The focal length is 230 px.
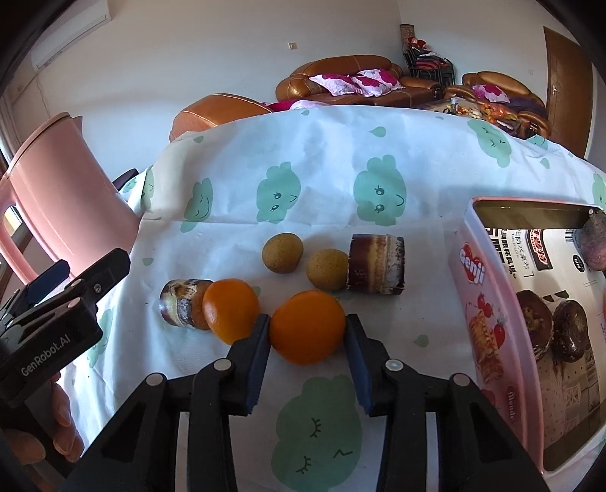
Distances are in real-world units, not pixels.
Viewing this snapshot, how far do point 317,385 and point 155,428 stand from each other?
8.3 centimetres

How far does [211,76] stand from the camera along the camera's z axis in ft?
4.99

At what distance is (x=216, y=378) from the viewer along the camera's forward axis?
0.221 feet

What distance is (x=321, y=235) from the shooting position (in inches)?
6.85

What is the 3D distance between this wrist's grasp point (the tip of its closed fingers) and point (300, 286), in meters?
0.03

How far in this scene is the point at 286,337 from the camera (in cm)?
10.4

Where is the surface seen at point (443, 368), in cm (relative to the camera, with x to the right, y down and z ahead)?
(7.2, 5.6, 9.7)

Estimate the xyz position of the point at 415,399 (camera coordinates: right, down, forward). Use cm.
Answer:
(3.4, 4.3, 5.6)

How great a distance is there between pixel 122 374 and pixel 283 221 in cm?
18.2

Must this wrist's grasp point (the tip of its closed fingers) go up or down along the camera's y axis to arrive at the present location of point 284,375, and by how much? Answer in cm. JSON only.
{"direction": "down", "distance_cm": 2.5}

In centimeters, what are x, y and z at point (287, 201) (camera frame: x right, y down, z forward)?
(-1.6, -5.3, 20.2)

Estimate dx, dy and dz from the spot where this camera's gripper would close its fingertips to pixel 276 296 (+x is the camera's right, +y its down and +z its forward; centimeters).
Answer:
(-2.0, -1.3, 1.9)

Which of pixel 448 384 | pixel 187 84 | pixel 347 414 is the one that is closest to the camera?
pixel 448 384

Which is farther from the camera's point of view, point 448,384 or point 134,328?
point 134,328

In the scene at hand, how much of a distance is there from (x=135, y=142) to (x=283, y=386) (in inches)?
89.90

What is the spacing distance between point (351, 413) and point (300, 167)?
19.4 centimetres

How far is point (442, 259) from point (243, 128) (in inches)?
9.36

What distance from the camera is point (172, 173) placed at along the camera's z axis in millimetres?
241

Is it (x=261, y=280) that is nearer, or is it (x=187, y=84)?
(x=261, y=280)

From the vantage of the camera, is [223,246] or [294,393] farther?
[223,246]

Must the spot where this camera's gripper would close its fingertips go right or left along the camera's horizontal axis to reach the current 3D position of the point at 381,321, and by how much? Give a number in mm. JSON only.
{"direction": "right", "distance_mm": 41}

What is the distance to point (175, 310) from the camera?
0.12 meters

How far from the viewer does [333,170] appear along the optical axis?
0.19m

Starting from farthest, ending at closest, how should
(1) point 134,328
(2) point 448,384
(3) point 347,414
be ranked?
1. (1) point 134,328
2. (3) point 347,414
3. (2) point 448,384

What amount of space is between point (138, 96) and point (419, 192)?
2.28 meters

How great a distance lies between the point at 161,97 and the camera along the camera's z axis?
4.451 feet

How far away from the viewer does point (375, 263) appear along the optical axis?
115 millimetres
